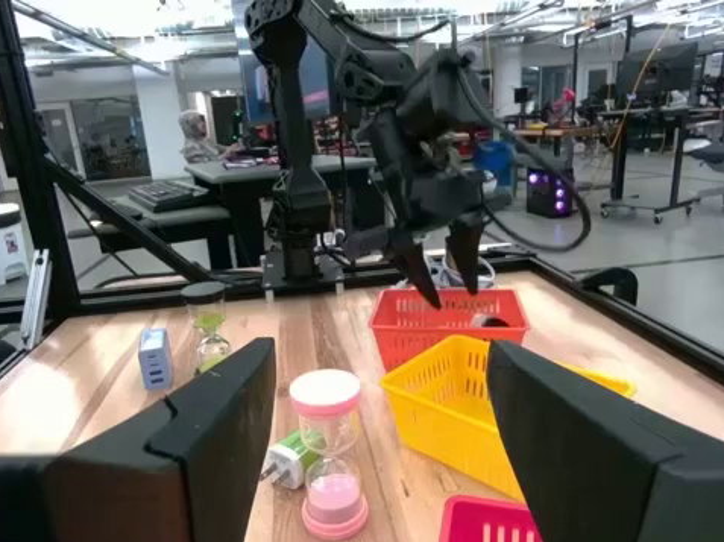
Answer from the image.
The side offset from the fingertips to the pink lid @ (324,389) works out to 1.9 centimetres to the left.
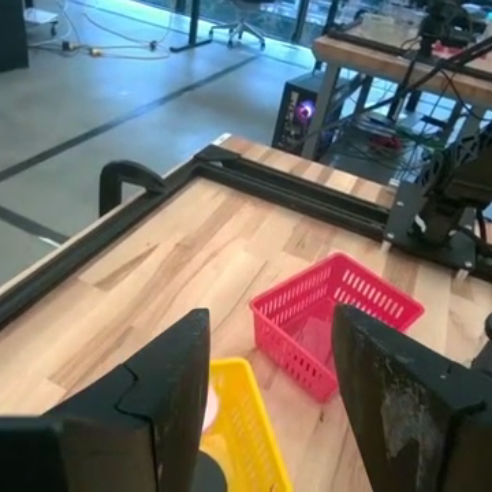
The side offset from the fingertips to the orange basket @ (239,444) works out to 0.7 centimetres to the left.
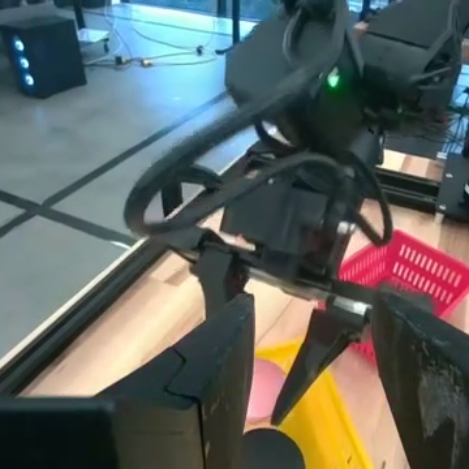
The side offset from the fingertips to the red basket @ (408,262) works out to 14.1 centimetres to the right.
